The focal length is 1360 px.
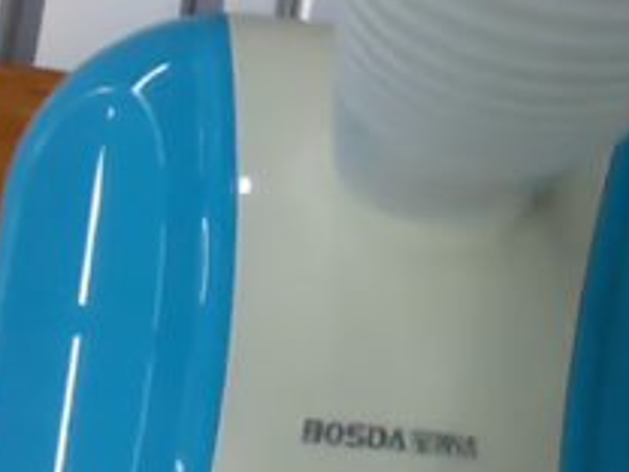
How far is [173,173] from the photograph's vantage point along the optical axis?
0.27 meters

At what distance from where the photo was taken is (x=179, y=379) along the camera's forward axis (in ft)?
0.86

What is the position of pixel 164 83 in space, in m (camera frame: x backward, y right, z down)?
(-0.271, -0.030, -0.030)

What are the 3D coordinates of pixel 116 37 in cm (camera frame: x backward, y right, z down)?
(-30.4, -4.4, -4.4)

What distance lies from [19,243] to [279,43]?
65 mm

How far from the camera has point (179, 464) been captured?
262 mm

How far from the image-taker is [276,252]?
26.3 cm

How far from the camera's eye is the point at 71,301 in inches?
10.59

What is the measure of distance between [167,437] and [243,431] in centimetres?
1.4

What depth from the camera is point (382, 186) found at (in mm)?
227

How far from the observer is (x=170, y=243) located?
0.872 feet

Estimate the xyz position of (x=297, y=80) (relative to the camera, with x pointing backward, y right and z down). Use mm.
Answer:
(-270, -3, -31)

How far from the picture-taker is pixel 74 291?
10.59 inches

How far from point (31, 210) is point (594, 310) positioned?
11.2 cm

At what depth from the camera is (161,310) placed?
0.27 meters

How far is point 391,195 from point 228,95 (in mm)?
50

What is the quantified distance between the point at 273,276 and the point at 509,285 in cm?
4.5
